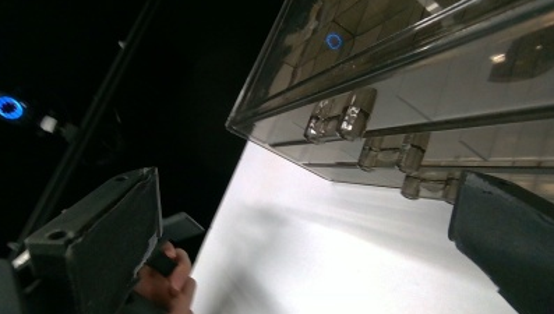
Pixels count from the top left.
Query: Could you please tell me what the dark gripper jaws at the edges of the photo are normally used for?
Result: Gripping and holding objects
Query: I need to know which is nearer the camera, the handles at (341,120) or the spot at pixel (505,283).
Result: The spot at pixel (505,283)
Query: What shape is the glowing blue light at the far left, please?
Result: A round ring
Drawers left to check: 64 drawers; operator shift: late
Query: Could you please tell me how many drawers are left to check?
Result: 64 drawers
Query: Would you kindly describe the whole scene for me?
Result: A clear, see-through box-like structure with several small transparent fittings extends across the upper right, above a bright white surface. Dark gripper jaws appear on both sides, and part of a person's hand is visible at the lower left. The background at the upper left is mostly black, with a glowing blue light.
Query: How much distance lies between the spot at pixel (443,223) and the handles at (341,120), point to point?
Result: 92mm
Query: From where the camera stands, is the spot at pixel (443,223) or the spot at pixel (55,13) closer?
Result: The spot at pixel (443,223)
